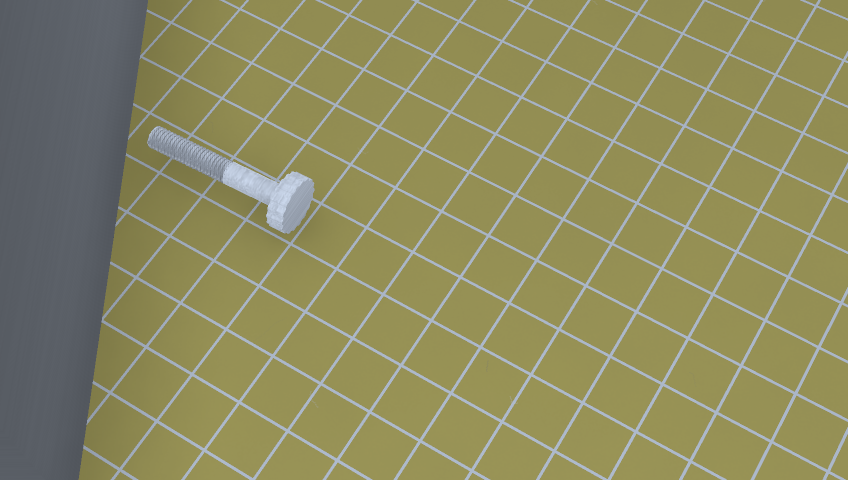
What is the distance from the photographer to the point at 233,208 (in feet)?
1.34

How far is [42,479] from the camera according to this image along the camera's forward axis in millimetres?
335

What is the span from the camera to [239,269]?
39.8cm

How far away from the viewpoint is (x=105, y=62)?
396 millimetres

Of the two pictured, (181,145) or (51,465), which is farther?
(181,145)

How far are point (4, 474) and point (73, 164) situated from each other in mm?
89

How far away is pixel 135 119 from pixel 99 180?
4.5 cm

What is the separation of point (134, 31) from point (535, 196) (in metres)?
0.15

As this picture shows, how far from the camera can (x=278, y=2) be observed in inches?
17.78

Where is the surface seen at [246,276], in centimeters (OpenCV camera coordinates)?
(-5.6, 1.2, 39.7)

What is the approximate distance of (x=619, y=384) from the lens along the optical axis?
37.7cm

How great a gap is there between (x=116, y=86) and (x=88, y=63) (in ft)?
0.10

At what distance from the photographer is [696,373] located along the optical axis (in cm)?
37.8

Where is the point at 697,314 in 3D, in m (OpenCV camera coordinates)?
(0.084, 0.023, 0.387)

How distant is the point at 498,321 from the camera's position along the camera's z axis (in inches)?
15.26

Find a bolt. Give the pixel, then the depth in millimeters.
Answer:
(255,185), 398 millimeters

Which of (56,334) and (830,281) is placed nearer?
(56,334)

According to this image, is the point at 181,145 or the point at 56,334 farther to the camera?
the point at 181,145
